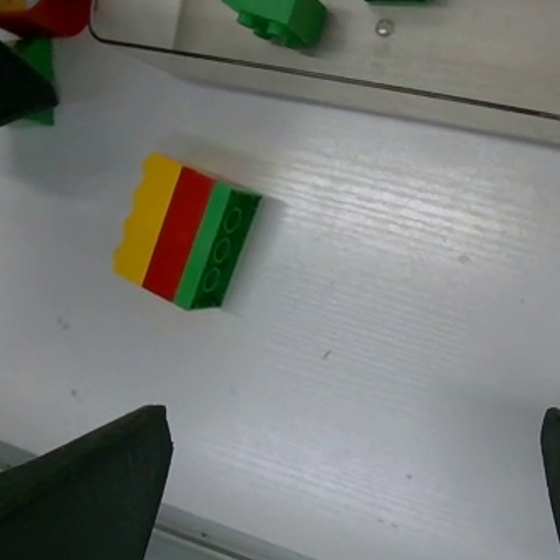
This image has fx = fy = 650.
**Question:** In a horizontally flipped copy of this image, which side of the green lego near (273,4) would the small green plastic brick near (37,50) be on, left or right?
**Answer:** right

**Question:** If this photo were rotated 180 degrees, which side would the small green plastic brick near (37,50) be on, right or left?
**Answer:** right

